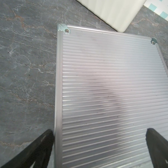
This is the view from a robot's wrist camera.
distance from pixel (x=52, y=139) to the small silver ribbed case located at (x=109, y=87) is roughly 0.096 m
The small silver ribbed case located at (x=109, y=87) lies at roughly 0.145 m from the camera.
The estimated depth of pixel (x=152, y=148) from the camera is 0.077 m.
